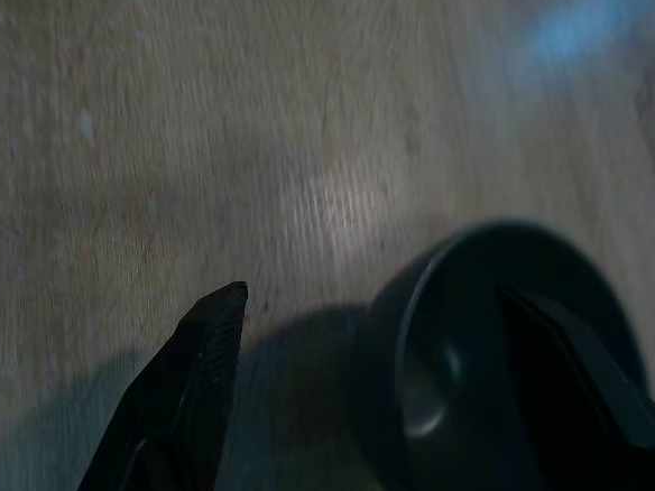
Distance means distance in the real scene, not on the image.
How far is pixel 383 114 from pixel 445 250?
7.7 centimetres

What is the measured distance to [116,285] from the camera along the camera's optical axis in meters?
0.13

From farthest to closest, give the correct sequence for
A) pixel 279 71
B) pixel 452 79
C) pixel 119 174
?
pixel 452 79 → pixel 279 71 → pixel 119 174

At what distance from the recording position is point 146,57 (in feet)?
0.48

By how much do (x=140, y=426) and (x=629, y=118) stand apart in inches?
11.30

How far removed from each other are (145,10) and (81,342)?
4.27 inches

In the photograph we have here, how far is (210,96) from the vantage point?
15.0 cm

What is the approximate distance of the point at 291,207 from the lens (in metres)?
0.15

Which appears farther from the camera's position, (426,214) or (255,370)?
(426,214)

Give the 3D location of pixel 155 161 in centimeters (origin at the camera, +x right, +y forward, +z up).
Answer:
(-5.2, 13.7, 2.5)

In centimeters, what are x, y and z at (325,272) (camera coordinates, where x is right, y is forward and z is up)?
(-0.1, 15.1, -0.9)

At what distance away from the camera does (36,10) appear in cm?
13.5

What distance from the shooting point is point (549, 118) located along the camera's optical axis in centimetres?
22.1

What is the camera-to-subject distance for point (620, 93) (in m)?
0.26

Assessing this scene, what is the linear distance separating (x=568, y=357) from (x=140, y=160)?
12.1cm

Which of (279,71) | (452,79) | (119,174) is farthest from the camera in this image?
(452,79)

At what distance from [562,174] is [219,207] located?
163mm

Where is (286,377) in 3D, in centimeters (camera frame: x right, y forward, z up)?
(-1.3, 14.2, -4.1)

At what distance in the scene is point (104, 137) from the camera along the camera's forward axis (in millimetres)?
133

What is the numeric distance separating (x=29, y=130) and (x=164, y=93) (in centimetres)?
4.0

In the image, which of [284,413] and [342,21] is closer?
[284,413]

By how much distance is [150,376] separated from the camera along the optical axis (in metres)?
0.07

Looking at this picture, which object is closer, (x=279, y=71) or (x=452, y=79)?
(x=279, y=71)
